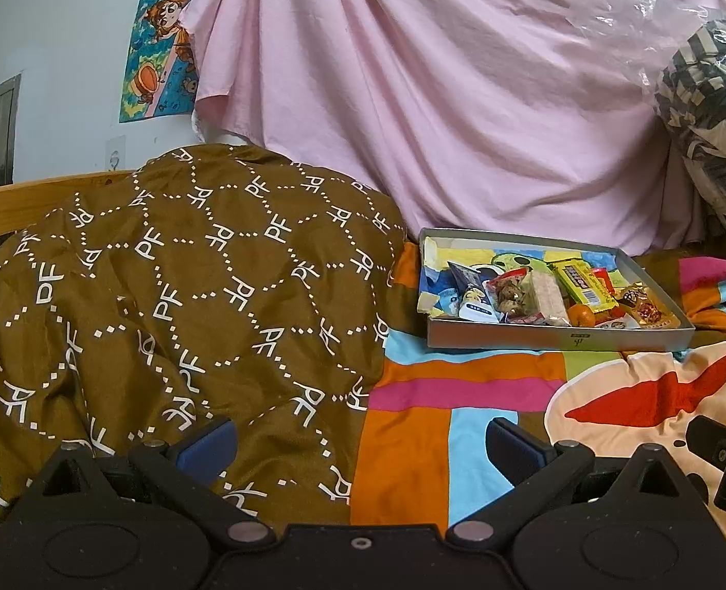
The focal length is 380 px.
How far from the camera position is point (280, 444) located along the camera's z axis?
9.67 inches

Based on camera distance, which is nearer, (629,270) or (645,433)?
(645,433)

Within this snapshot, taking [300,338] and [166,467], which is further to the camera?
[300,338]

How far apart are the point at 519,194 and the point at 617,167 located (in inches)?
8.20

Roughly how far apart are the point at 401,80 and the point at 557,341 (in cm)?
47.0

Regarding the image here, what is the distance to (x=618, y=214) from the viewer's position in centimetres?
57.1

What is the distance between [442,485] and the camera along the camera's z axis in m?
0.26

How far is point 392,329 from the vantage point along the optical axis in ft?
1.39

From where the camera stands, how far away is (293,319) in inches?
13.36

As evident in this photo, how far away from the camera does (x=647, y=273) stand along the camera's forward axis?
1.577 feet

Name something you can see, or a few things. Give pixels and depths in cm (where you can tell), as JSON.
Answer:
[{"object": "wooden bed rail", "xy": [7, 206]}, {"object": "blue-and-white packet", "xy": [476, 303], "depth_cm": 39.2}, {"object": "yellow packet", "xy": [582, 281], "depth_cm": 43.8}, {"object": "shallow grey tray", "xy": [558, 338], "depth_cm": 36.8}, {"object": "small orange fruit", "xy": [582, 316], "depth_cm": 37.3}]

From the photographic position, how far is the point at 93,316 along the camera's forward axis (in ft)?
0.69

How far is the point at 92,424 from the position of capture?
0.585ft

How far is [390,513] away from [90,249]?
35.4 centimetres

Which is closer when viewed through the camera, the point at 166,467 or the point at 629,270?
the point at 166,467

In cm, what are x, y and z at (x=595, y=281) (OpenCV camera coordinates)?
(29.9, -2.3, 43.4)

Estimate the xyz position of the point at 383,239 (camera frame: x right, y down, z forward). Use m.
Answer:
(0.025, -0.069, 0.476)

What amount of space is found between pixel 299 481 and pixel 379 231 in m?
0.33
